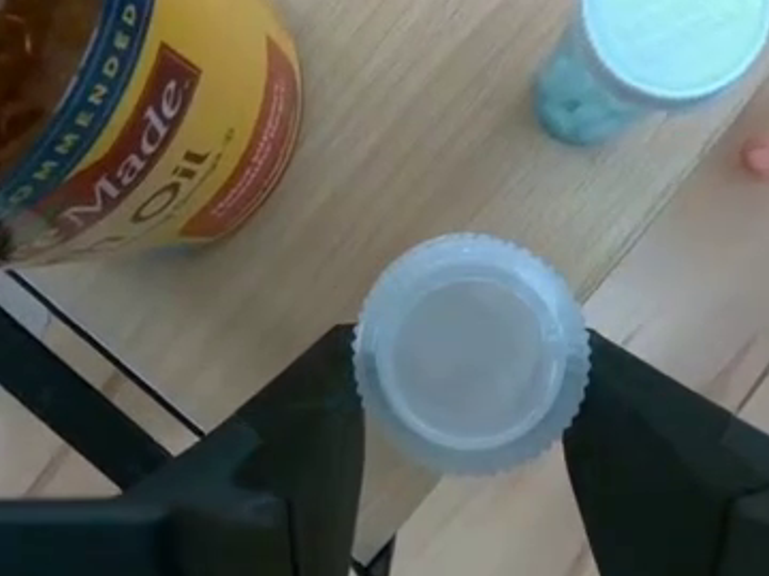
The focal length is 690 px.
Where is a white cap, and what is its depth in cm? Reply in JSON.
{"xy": [471, 353], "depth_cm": 8.7}
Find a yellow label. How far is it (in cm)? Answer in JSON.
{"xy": [206, 56], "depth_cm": 9.3}
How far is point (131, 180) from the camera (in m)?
0.088
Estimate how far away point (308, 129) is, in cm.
15.6
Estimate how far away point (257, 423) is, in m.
0.072
